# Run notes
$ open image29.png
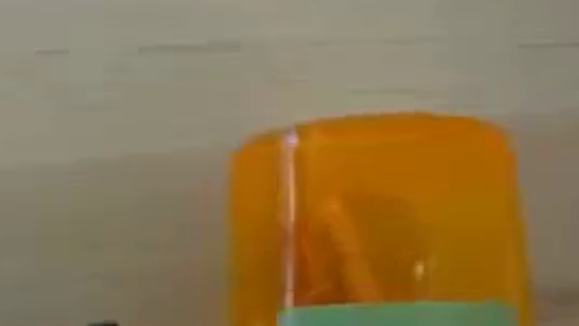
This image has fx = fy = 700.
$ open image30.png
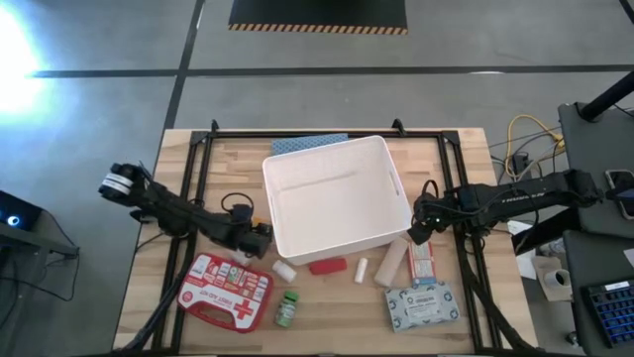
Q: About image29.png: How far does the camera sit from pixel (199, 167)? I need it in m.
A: 0.115 m
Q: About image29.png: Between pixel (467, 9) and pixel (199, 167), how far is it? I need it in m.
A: 0.054 m
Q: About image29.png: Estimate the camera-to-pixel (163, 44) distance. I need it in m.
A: 0.117 m
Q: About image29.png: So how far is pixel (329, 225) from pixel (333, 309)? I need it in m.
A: 0.010 m
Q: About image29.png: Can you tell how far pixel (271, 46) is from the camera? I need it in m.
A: 0.120 m
